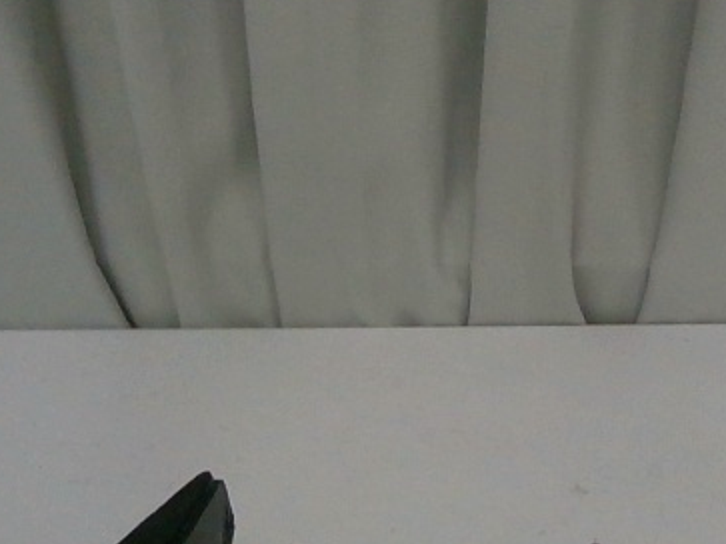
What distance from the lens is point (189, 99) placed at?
0.523 meters

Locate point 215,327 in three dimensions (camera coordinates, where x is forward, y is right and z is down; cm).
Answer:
(63.0, -11.2, 4.3)

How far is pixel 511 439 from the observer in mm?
490

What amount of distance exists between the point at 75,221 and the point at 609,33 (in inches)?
15.03

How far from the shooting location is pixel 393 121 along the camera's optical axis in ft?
1.675

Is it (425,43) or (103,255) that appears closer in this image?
(425,43)

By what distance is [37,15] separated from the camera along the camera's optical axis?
1.705ft

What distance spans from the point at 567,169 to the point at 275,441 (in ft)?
0.839

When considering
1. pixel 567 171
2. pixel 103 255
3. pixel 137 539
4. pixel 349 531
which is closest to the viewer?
pixel 137 539

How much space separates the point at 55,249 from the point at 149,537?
1.795ft

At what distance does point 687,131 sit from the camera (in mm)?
481

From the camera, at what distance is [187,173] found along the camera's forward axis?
1.807 ft

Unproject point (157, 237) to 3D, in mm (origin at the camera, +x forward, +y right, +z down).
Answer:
(591, -146, -25)

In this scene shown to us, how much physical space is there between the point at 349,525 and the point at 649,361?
0.252 metres

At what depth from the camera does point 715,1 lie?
435mm

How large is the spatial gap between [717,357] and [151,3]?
0.440 m

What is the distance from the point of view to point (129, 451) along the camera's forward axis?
1.681 ft

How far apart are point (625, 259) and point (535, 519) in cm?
21.6

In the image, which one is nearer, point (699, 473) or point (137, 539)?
point (137, 539)

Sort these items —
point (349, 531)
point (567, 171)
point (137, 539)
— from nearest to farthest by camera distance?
point (137, 539) < point (349, 531) < point (567, 171)

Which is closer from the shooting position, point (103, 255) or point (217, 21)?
point (217, 21)

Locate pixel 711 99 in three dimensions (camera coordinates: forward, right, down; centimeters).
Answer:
(46.4, 21.0, -10.5)

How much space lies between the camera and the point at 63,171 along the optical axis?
22.18 inches
